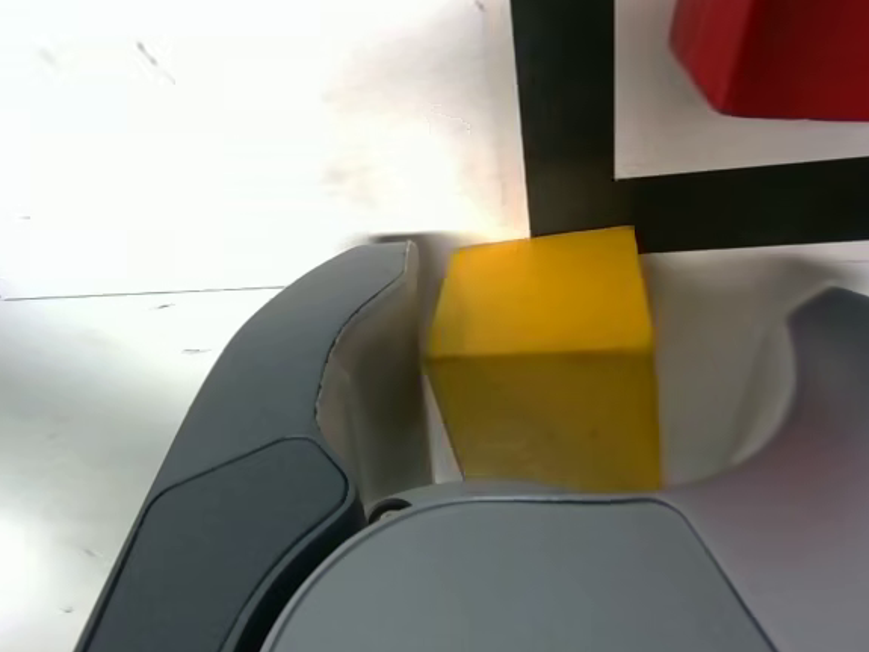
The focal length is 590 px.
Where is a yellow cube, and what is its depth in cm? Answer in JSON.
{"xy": [544, 363], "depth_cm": 10.6}
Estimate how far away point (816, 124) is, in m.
0.11
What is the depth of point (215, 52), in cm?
12.2
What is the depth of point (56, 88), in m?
0.13
